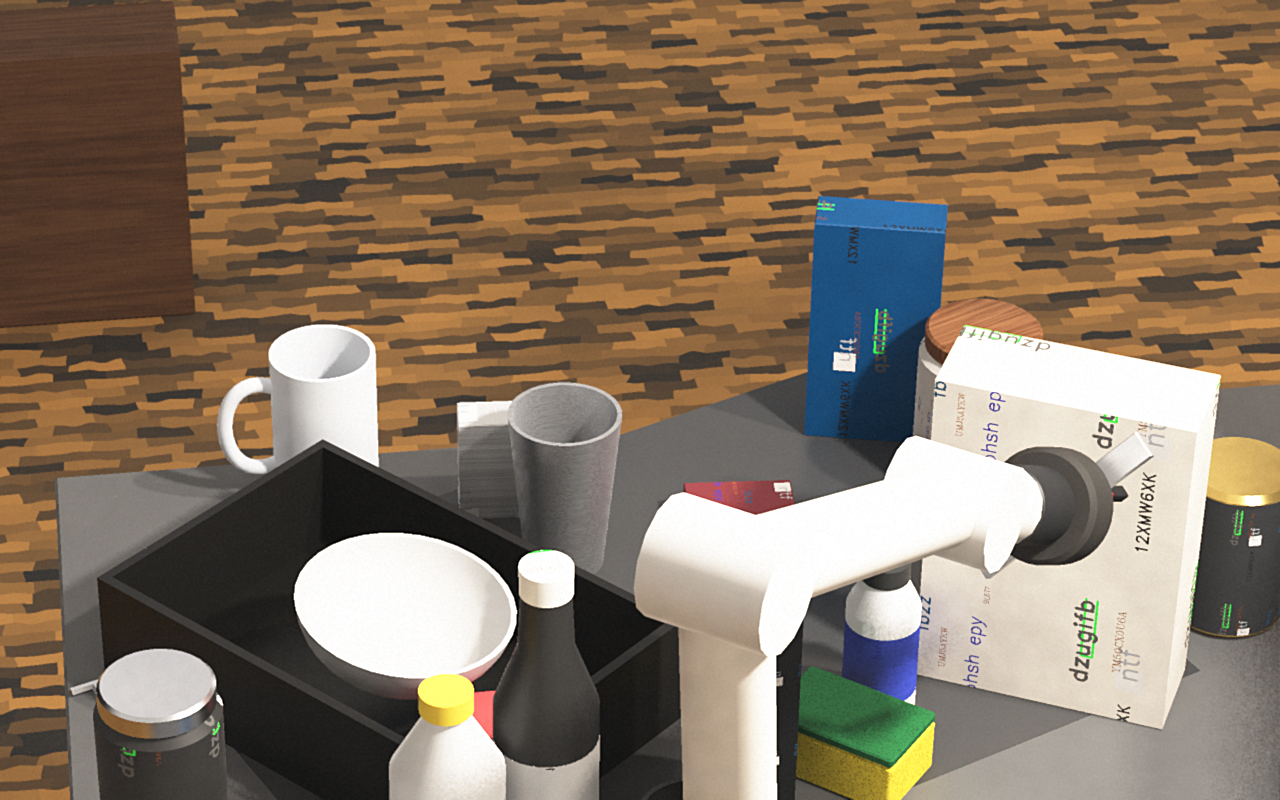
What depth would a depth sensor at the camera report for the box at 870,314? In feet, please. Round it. 8 ft
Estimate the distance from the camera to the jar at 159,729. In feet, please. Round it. 7 ft
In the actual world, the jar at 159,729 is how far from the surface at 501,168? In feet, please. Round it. 8 ft
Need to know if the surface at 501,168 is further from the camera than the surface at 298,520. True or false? true
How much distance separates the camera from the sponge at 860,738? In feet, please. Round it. 7 ft
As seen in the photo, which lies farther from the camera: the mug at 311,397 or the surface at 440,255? the surface at 440,255
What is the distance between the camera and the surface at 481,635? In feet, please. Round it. 7 ft
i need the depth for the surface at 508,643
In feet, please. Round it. 8 ft
